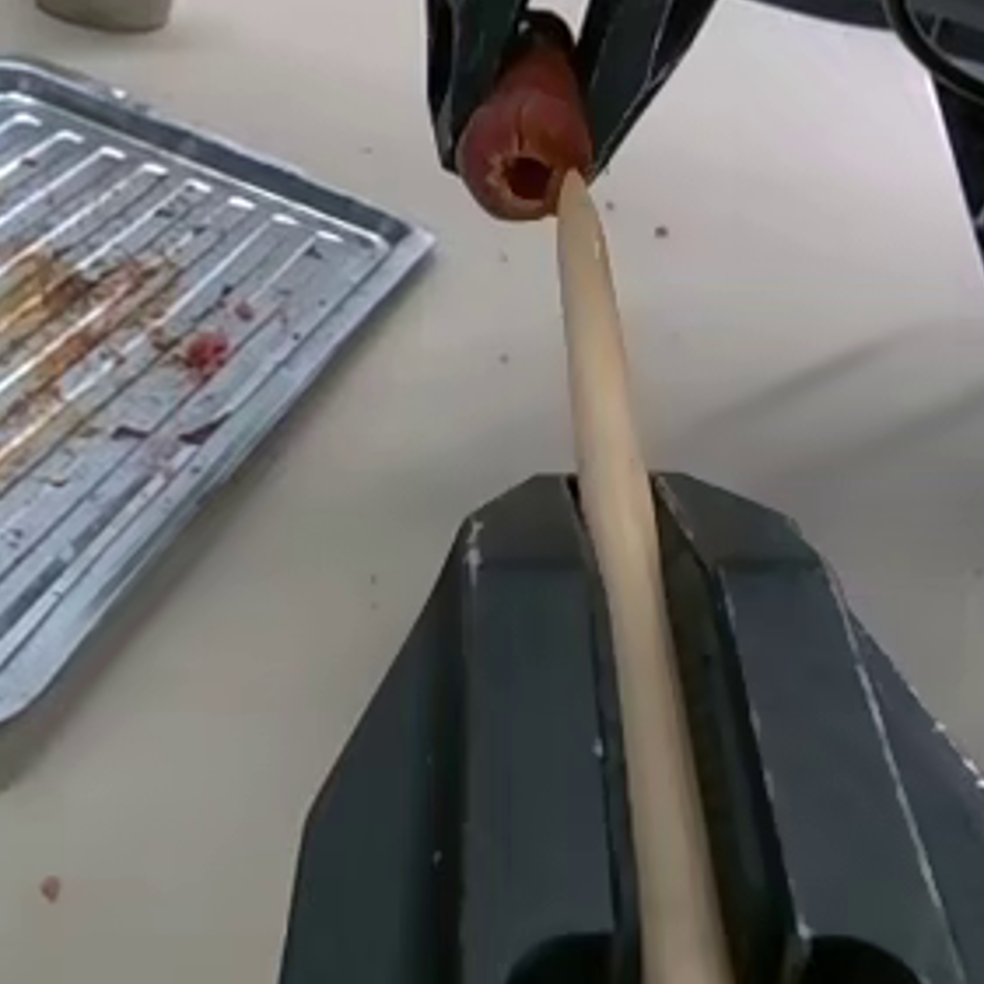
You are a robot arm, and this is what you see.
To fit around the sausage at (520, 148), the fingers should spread 1.5 centimeters.
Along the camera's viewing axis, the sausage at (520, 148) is 16.7 centimeters out.
